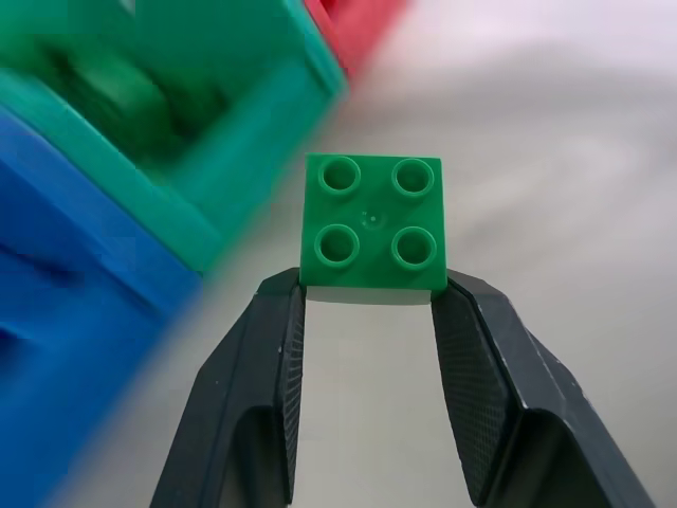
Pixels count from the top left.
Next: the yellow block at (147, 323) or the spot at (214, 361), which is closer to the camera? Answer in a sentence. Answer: I can't see the yellow block here.
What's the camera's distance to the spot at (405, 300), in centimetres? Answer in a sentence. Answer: I'd say 9.7 centimeters.
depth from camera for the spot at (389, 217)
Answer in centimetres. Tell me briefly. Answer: Close to 9.3 centimeters.
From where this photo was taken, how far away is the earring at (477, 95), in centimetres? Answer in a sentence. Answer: The camera can't see the earring from here.
